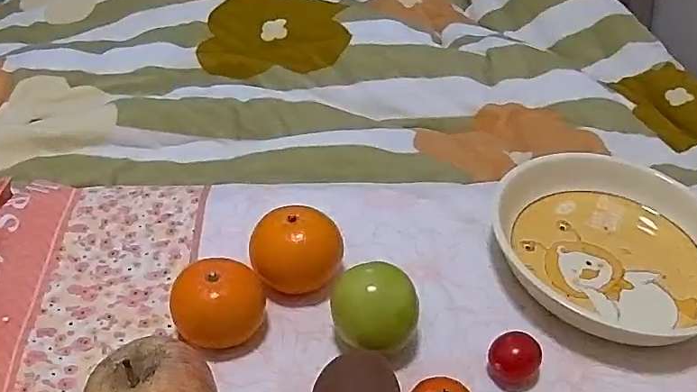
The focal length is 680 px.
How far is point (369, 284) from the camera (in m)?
0.382
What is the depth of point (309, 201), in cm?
51.4
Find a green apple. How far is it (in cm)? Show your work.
Pixel: (374, 300)
Endpoints: (375, 261), (375, 350)
Span in pixels = 350 - 261 = 89 px
Physical span ≈ 5.1 cm
Depth = focal length × physical span / span in pixels = 680 × 5.1 / 89 = 39.0 cm
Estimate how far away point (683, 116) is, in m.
0.913
